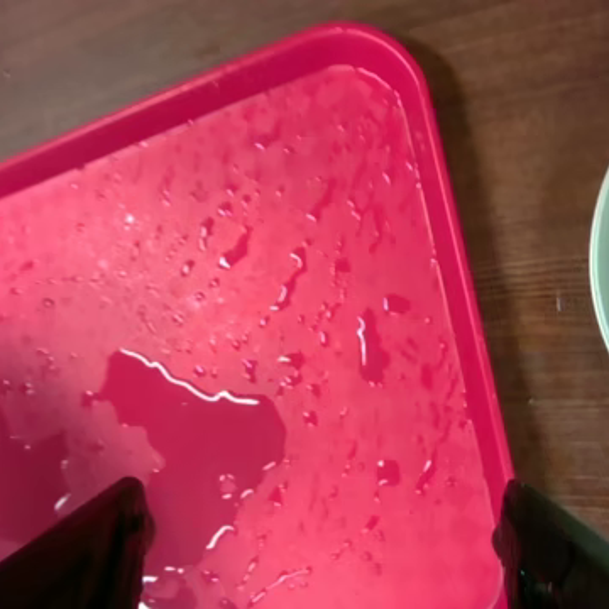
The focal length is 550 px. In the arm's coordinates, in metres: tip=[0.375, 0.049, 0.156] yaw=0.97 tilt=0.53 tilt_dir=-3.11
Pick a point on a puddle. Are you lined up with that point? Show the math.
Puddle: pixel (193, 422)
Spot straight below the gripper: (444, 376)
Error right in the picture ≈ -0.134 m
Error up in the picture ≈ -0.033 m
Picture right, in the arm's axes = (cos(yaw), sin(yaw)) = (cos(0.97), sin(0.97)) = (0.565, 0.825)
Picture up, in the arm's axes = (-sin(yaw), cos(yaw)) = (-0.825, 0.565)
Move = error right × picture right + error up × picture up = -0.134 × (0.565, 0.825) + (-0.033) × (-0.825, 0.565) = (-0.048, -0.129) m
Target = tip + move = (0.375, 0.049) + (-0.048, -0.129) = (0.327, -0.080) m
Length of the move = √((-0.048)² + (-0.129)²) = 0.138 m
Lined up (within 0.02 m)? 0.138 ≥ 0.02, so no
